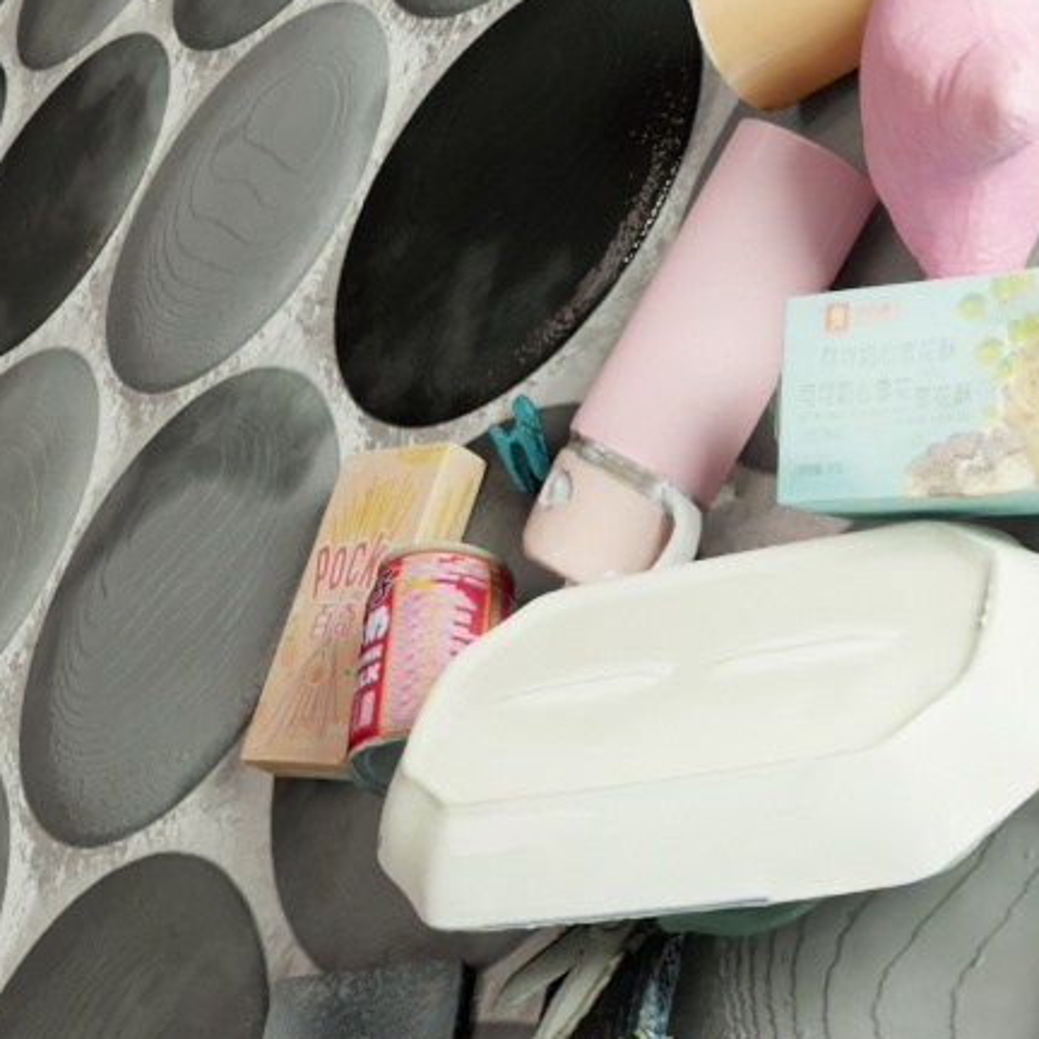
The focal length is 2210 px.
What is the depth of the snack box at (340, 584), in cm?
101.4
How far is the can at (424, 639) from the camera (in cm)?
91.5
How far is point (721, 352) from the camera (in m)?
0.846
